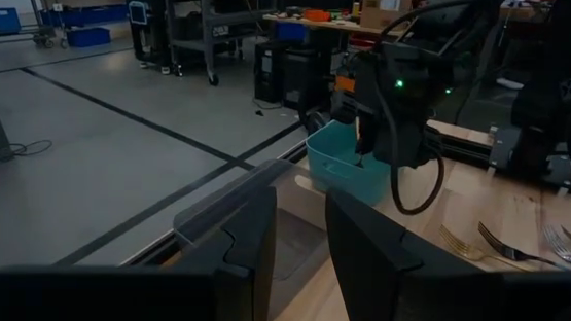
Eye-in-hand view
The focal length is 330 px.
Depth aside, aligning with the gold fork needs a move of two hundred forty-five millimetres to the right and two hundred twenty-six millimetres down.
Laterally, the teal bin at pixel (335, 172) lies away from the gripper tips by seventy-eight millimetres to the right.
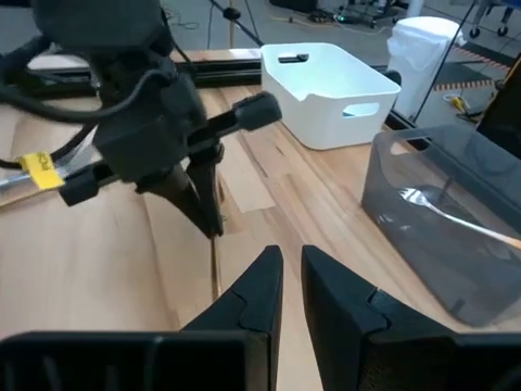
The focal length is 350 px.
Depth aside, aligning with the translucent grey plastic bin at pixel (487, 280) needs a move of one hundred sixty-four millimetres to the right and ninety-nine millimetres down.
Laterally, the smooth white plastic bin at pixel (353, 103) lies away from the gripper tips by one hundred four millimetres to the right.
